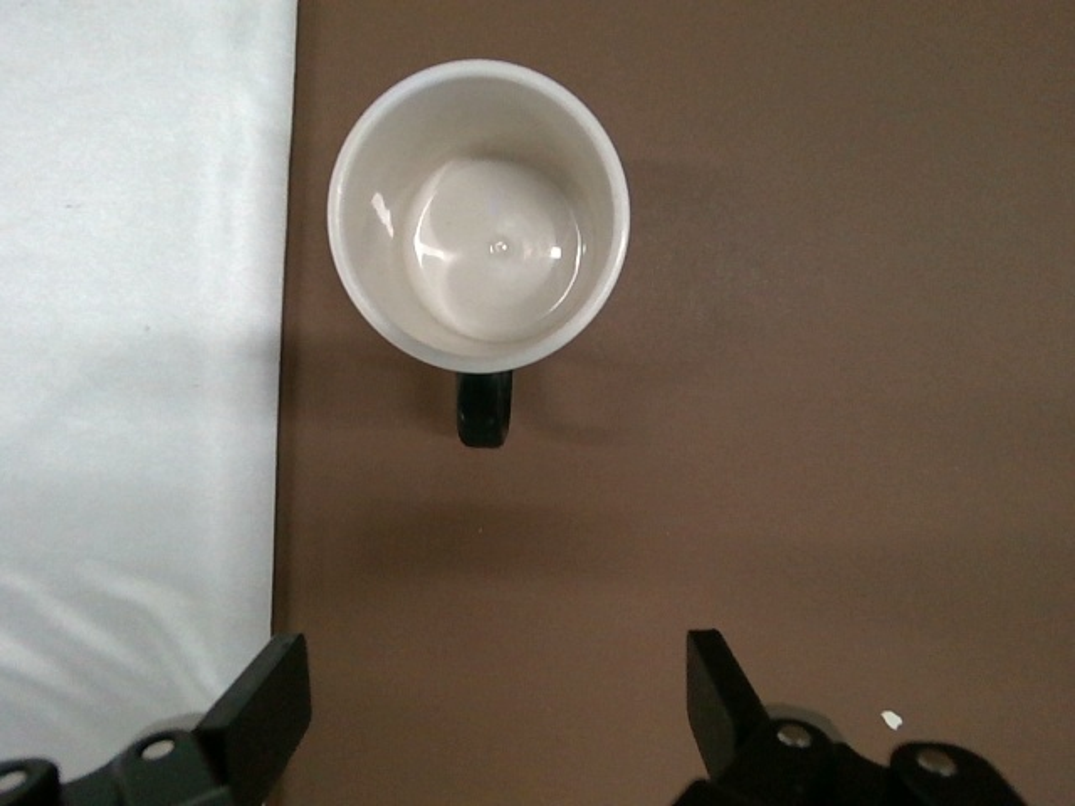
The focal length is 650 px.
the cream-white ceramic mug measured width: 3.8 in.
